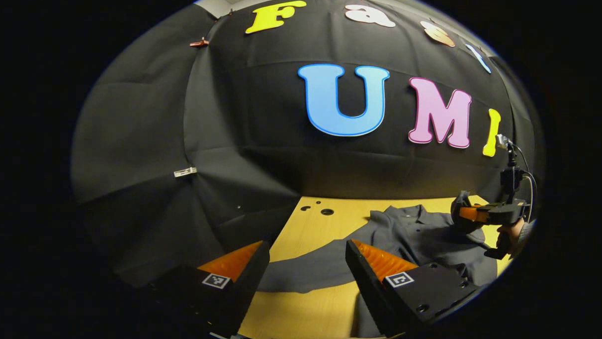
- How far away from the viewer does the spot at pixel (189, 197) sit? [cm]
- 47.9 centimetres
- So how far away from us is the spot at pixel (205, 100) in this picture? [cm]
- 50.0 centimetres
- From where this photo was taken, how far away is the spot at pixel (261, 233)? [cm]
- 69.4 centimetres
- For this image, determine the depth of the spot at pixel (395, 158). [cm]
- 55.0 centimetres
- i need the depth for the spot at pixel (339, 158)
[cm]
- 60.3 centimetres
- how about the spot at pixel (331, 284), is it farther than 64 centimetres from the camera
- no
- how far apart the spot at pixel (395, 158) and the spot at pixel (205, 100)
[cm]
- 81.0 centimetres
